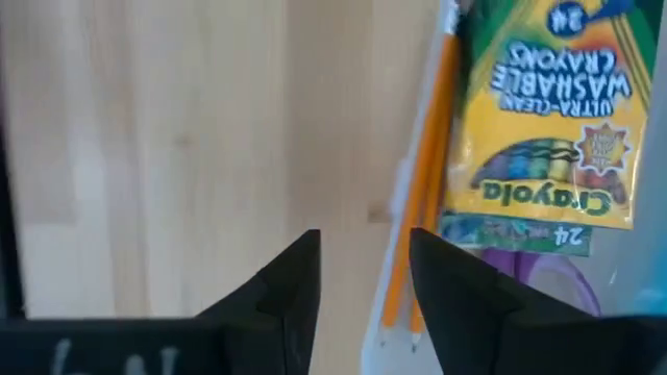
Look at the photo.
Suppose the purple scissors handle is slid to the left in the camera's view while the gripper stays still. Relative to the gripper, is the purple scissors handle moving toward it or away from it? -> toward it
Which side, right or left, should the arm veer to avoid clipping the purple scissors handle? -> left
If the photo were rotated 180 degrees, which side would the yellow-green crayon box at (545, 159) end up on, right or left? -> left
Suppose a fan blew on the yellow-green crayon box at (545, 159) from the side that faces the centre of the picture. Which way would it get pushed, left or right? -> right
